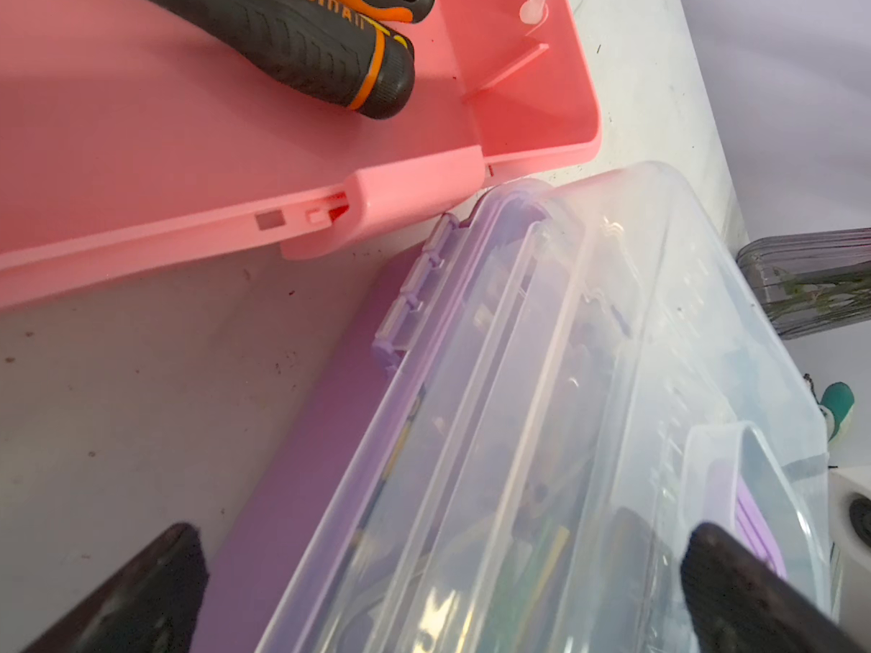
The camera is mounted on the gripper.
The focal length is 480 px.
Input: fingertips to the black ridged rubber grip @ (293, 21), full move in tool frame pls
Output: 2.2 in left, 3.4 in up and 5.0 in forward
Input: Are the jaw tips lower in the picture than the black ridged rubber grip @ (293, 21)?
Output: Yes
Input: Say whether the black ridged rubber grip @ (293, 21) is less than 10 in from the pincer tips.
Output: Yes
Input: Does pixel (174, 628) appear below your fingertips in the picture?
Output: Yes
